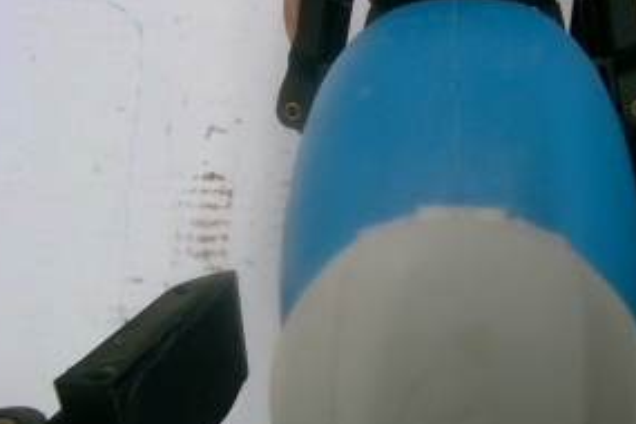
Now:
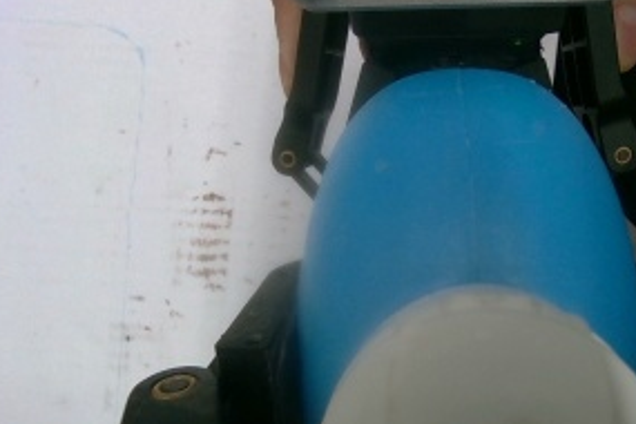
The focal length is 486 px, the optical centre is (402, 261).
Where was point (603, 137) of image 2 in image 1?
[620, 88]
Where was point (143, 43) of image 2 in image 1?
[142, 17]
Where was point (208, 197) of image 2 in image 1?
[208, 176]
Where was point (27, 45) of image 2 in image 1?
[24, 20]
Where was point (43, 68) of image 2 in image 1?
[40, 43]
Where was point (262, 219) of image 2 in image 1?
[263, 199]
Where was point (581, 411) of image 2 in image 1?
moved
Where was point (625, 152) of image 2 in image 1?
out of view
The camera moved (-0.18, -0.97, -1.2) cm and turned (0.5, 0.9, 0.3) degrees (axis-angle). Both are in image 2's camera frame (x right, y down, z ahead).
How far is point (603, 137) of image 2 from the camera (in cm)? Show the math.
In image 1: (620, 88)
Lens distortion: small
With the camera's turn undone = (620, 88) rotated by (-0.5, -0.9, -0.3) degrees = (609, 93)
Disparity in y = 93 - 137 = -44 px
Pixels from centre = 93 - 261 = -168 px
Depth = (focal length * move down - pixels from centre * move ahead) / disparity = (486 * (-0.97) - (-168) * (-1.2)) / (-44) = (-471.42 - 201.6) / (-44) = -673.02 / (-44) = 15.3 cm
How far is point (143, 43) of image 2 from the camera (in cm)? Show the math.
In image 1: (142, 17)
Lens distortion: small
With the camera's turn undone = (142, 17) rotated by (-0.5, -0.9, -0.3) degrees = (132, 22)
Disparity in y = 22 - 43 = -21 px
Pixels from centre = 22 - 261 = -239 px
Depth = (focal length * move down - pixels from centre * move ahead) / disparity = (486 * (-0.97) - (-239) * (-1.2)) / (-21) = (-471.42 - 286.8) / (-21) = -758.22 / (-21) = 36.1 cm
